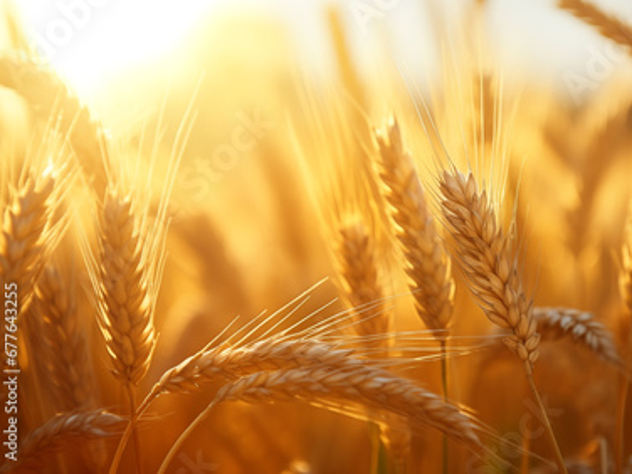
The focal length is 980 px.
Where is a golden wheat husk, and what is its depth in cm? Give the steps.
Position in the image: (355, 394)
Endpoints: (224, 387), (476, 424)
Span in pixels = sqrt((476 - 224)^2 + (424 - 387)^2) = 255 px
Physical span ≈ 9.0 cm
Depth = focal length * physical span / span in pixels = 980 * 9.0 / 255 = 34.6 cm
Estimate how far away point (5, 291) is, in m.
0.35
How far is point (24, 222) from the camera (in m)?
0.36
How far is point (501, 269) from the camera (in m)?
0.36
